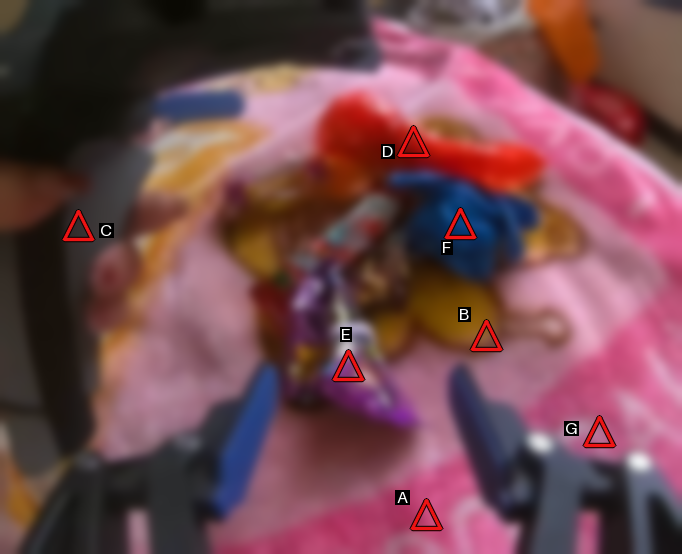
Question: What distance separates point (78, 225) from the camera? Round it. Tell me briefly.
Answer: Somewhere near 9 cm.

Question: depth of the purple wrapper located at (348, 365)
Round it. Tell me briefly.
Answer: It's roughly 13 cm from the lens.

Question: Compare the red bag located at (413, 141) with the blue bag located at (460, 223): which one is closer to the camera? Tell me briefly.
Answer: Pretty sure it's the blue bag.

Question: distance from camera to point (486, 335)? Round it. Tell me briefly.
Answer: I'd estimate 16 cm.

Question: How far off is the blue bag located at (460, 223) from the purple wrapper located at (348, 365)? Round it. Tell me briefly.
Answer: 8 cm or so.

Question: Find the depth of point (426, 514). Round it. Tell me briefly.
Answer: About 11 cm.

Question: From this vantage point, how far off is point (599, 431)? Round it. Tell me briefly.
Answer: About 12 cm from the camera.

